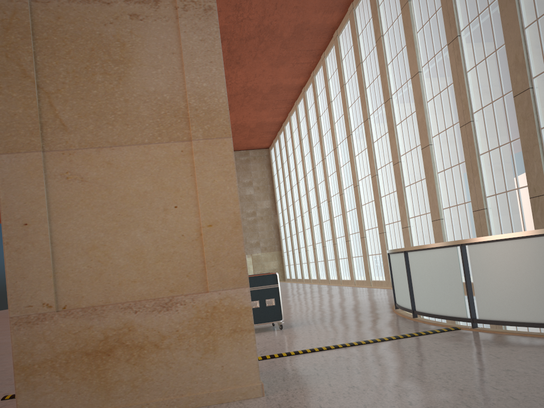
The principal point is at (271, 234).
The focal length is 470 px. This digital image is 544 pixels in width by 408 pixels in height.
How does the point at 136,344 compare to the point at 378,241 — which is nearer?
the point at 136,344

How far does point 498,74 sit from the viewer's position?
16882mm

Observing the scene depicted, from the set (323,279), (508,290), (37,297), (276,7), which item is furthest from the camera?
(323,279)

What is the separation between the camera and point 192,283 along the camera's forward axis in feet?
20.5

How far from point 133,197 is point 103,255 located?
0.85m

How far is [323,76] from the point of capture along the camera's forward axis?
36.1 metres

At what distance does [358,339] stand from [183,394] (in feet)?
15.3

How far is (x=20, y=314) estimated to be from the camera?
5.86 m

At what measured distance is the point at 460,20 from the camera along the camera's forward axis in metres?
18.7

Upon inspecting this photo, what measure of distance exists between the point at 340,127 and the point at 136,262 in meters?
29.9

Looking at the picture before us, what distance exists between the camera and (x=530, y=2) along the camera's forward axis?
15013 mm

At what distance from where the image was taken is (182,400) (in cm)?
605

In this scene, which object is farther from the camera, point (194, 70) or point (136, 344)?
point (194, 70)

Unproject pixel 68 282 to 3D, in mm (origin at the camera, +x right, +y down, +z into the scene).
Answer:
(-2604, 614, 6009)

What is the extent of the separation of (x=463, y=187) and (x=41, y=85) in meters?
17.5

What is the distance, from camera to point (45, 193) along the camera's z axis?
19.8ft

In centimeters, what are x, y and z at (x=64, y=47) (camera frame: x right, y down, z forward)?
(-276, -249, 626)

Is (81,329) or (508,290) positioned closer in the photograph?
(81,329)

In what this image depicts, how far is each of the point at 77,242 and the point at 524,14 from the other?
16.0 meters

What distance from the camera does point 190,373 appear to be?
612 centimetres

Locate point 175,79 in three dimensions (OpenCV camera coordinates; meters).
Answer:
(-1.33, -2.13, 6.46)

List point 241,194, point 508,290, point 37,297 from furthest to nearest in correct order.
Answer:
point 241,194 > point 508,290 > point 37,297

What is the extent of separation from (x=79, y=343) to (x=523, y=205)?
15.5 m
